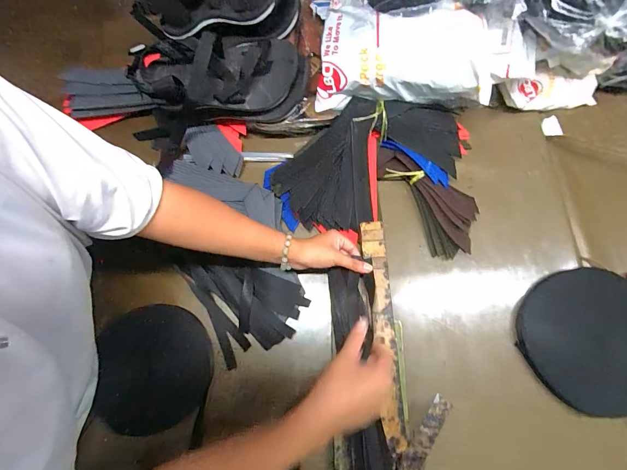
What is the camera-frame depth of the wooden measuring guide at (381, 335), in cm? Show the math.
Edges: (370, 222), (397, 454)
Real size parallel to the image plane ≈ 34.4 cm
Size in pixels = √((397 − 370)² + (454 − 222)²) = 234 px
Focal length ≈ 330 px
Distance = focal length × real size ÷ size in pixels = 330 × 34.4 ÷ 234 = 48.5 cm
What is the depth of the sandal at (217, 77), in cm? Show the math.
Edges: (127, 67), (308, 87)
Real size parallel to the image plane ≈ 29.6 cm
Size in pixels = √((308 − 127)² + (87 − 67)²) = 182 px
Distance = focal length × real size ÷ size in pixels = 330 × 29.6 ÷ 182 = 53.7 cm
